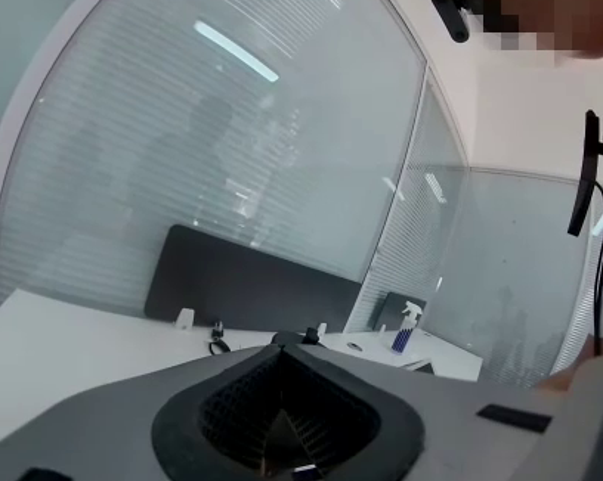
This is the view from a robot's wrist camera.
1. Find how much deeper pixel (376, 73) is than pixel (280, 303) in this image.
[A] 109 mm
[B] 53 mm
A
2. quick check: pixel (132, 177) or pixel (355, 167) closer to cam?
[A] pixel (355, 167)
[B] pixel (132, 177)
B
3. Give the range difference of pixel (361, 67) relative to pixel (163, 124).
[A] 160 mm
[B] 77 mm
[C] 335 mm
C
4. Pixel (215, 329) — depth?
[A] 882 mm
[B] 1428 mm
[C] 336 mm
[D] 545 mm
D
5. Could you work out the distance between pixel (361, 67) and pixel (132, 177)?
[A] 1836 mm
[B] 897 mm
B
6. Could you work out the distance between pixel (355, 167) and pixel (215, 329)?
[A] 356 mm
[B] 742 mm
B
